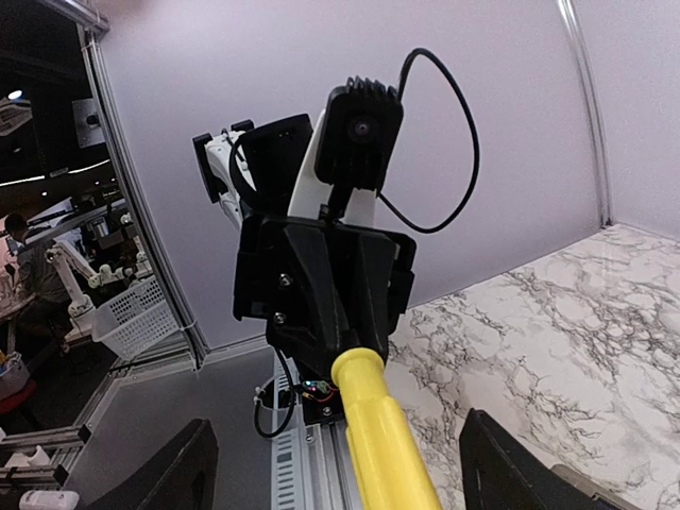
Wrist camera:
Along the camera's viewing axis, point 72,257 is one hundred one centimetres out.
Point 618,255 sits fifty-seven centimetres from the camera.
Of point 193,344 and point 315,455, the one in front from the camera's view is point 315,455.
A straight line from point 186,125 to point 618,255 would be eighty-seven centimetres long.
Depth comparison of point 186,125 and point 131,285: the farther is point 131,285.
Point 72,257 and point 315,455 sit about one hundred six centimetres from each other.
